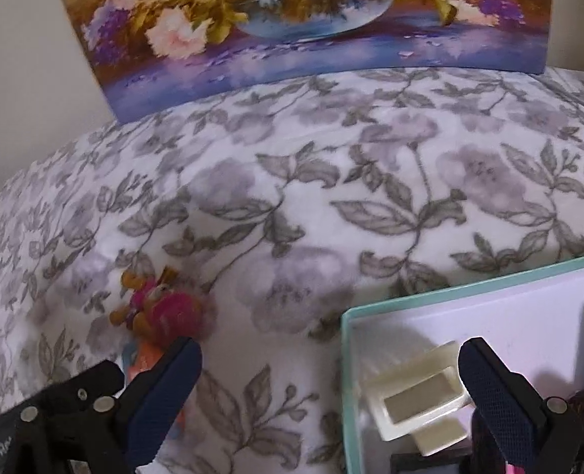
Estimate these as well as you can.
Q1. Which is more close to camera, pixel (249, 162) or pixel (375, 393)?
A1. Pixel (375, 393), I think.

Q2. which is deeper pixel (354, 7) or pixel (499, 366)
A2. The more distant is pixel (354, 7).

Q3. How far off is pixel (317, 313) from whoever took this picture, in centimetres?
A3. That's 18 centimeters.

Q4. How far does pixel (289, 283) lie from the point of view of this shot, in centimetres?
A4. Maybe 20 centimeters.

